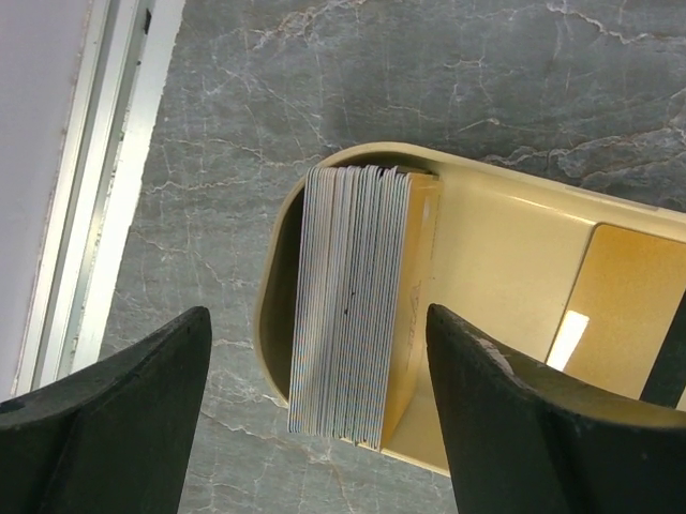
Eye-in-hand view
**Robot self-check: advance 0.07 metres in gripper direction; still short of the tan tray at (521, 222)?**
No

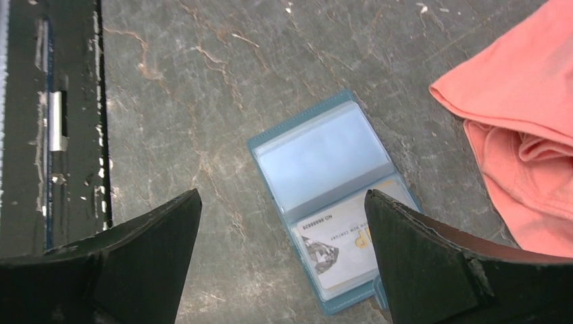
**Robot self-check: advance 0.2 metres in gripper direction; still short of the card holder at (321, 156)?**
No

